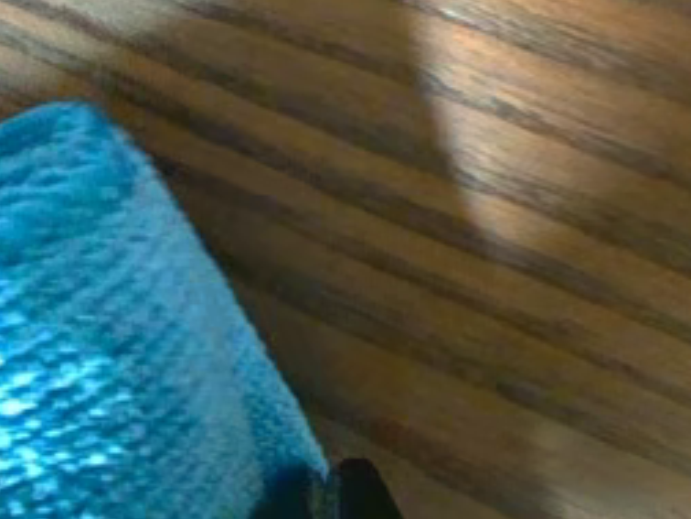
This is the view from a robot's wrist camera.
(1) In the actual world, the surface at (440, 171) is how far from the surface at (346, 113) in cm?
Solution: 1.1 cm
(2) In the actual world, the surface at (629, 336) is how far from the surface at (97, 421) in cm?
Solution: 5.0 cm
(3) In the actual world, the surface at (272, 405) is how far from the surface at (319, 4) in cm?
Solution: 4.0 cm
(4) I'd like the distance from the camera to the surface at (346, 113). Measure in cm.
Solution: 8.5 cm
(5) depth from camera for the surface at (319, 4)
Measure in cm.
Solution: 8.1 cm
